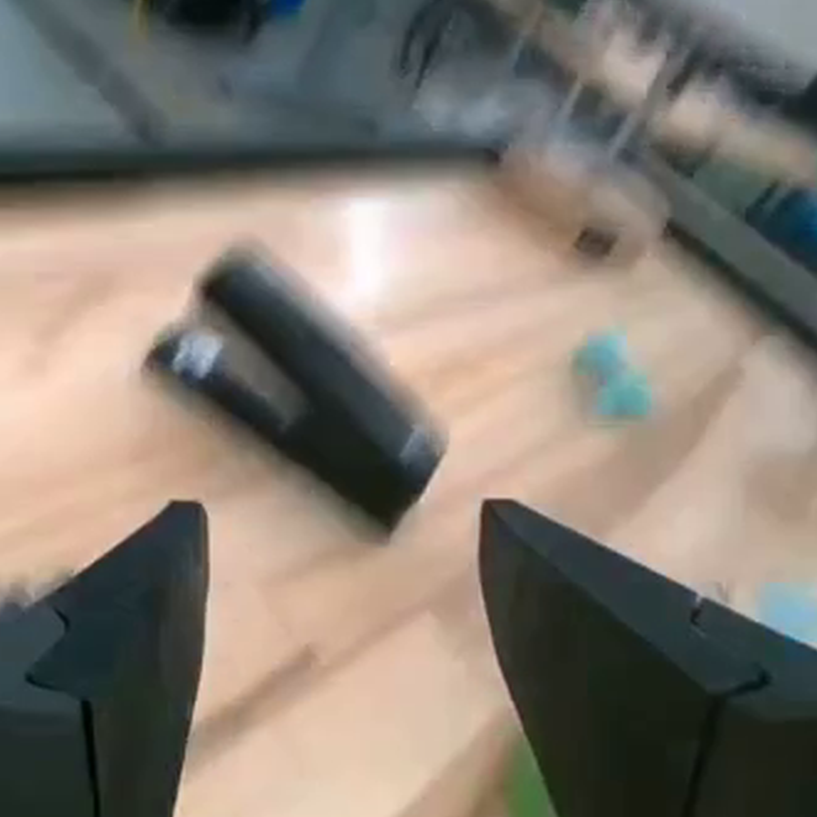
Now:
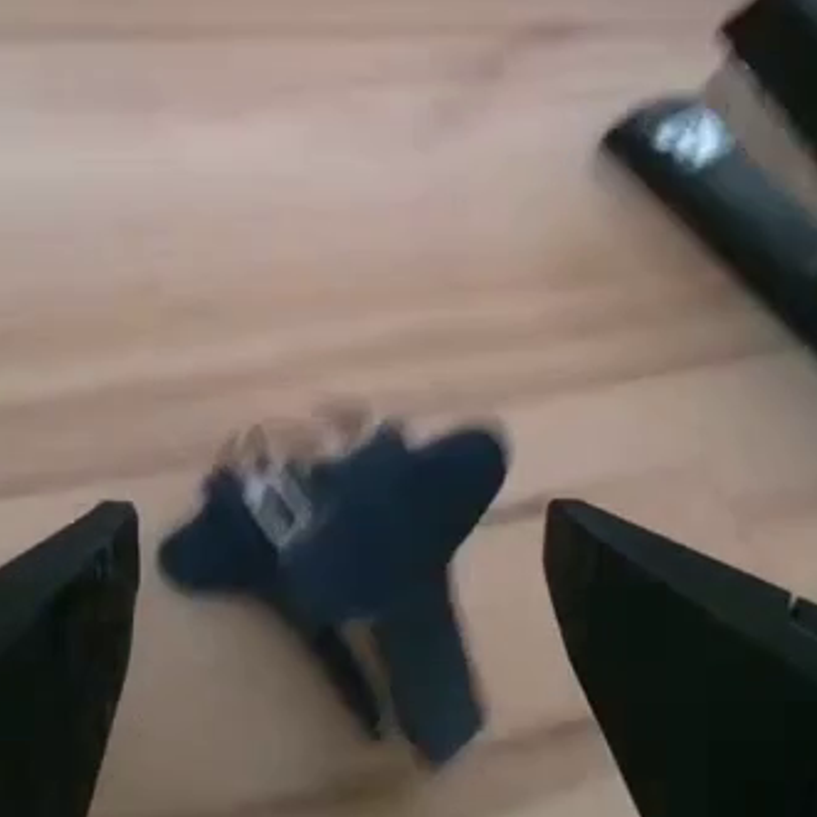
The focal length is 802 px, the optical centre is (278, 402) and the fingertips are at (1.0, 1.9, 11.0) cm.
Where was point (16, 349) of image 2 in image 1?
out of view
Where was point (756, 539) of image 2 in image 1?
[276, 600]
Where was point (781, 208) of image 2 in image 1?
[259, 388]
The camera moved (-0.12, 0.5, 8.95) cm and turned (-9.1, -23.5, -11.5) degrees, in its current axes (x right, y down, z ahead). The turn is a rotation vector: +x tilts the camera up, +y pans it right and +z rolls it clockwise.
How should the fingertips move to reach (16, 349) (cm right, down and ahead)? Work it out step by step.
In image 1: out of view, so can't triangulate
Depth by eye ~ 15.1 cm
Right of the camera = (x - centre x) * depth / focal length = (16 - 278) * 15.1 / 802 = -4.9 cm
Down from the camera = (y - centre y) * depth / focal length = (349 - 402) * 15.1 / 802 = -1.0 cm
Offset = (right, down, depth) - fingertips = (-4.9, -1.0, 15.1) - (1.0, 1.9, 11.0) = (-5.9, -2.9, 4.1) cm
If I closed now, would that point be between the fingertips? no
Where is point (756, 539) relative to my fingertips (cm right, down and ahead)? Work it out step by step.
In image 1: (276, 600)
Lens distortion: small
With the camera's turn undone = (276, 600) rotated by (9.1, 23.5, 11.5) degrees = (587, 508)
Disparity in x = 587 - 756 = -169 px
Pixels from centre = 587 - 278 = 309 px
Depth = (focal length * move right - pixels from centre * move ahead) / disparity = (802 * (-0.12) - 309 * 8.95) / (-169) = (-96.24 - 2765.55) / (-169) = -2861.79 / (-169) = 16.9 cm
Right of the camera ~ 10.2 cm
Down from the camera ~ 2.9 cm
Offset = (right, down, depth) - fingertips = (10.2, 2.9, 16.9) - (1.0, 1.9, 11.0) = (9.2, 1.0, 5.9) cm
If I closed now, would that point be between the fingertips? no
